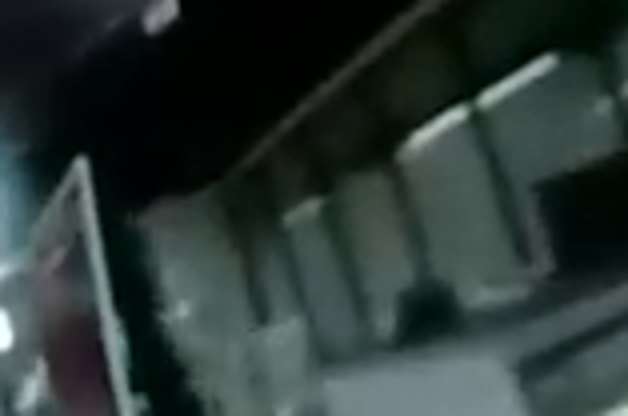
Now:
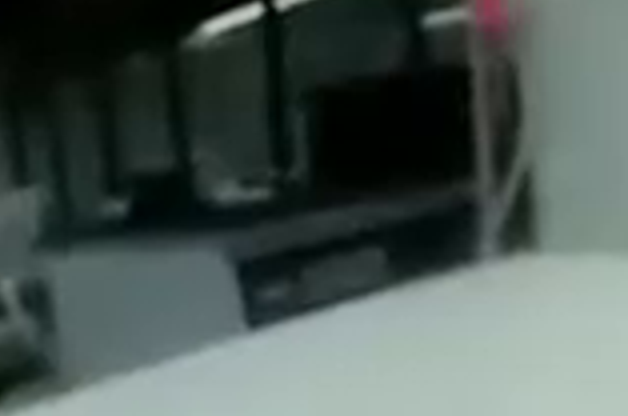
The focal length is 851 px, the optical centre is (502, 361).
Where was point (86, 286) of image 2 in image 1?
[367, 407]
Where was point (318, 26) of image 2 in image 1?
[523, 118]
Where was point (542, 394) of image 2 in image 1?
out of view
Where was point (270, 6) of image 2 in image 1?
[473, 106]
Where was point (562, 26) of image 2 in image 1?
out of view
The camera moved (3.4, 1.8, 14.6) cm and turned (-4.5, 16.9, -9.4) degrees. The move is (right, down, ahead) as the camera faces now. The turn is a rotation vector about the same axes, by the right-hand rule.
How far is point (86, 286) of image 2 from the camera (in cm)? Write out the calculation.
Same point in image 1: (367, 407)
Lens distortion: too large to triangulate
Depth by eye ≈ 227.4 cm
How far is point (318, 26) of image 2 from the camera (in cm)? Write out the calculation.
Same point in image 1: (523, 118)
Lens distortion: too large to triangulate
Depth by eye ≈ 347.7 cm
